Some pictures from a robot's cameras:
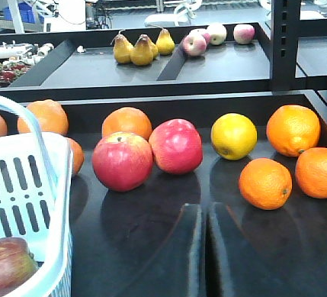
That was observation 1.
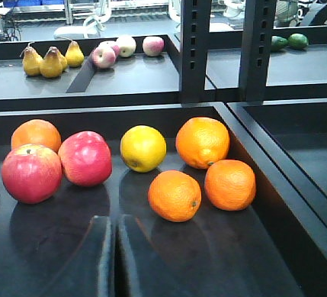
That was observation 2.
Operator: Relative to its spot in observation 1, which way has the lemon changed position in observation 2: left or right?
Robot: left
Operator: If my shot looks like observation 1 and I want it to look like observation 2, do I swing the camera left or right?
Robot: right
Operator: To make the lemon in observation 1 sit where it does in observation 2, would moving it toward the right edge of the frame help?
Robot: no
